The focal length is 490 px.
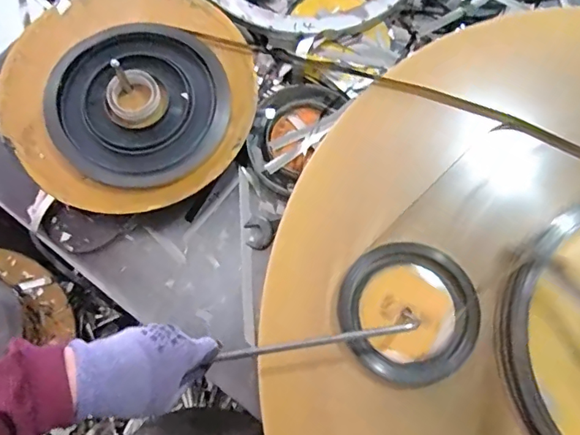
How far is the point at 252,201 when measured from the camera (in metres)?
0.593

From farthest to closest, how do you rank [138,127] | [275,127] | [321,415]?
[275,127], [138,127], [321,415]

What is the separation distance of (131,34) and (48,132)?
0.153 m

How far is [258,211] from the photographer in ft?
1.936

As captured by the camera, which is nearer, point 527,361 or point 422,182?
point 527,361

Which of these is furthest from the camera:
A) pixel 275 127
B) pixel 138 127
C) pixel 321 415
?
pixel 275 127

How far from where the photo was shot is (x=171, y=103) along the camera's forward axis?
0.559 m

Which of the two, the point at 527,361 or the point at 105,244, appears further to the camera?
the point at 105,244

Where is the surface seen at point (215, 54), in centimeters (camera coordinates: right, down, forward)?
(-8.8, -19.3, 57.4)

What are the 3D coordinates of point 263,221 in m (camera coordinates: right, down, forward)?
(-0.032, 0.005, 0.584)

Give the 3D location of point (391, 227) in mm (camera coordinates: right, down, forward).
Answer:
(111, 11, 537)

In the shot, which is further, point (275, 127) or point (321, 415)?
point (275, 127)

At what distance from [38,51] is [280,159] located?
31.0 cm

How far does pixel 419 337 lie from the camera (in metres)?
0.502

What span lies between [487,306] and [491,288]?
20 millimetres

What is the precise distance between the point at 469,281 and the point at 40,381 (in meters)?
0.409

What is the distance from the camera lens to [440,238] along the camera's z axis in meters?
0.533

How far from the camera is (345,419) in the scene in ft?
1.597

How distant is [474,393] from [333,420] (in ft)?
0.466

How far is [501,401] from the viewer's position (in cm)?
48.8

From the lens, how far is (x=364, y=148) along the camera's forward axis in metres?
0.564

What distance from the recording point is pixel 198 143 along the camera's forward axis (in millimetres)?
547

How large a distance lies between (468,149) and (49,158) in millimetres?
478
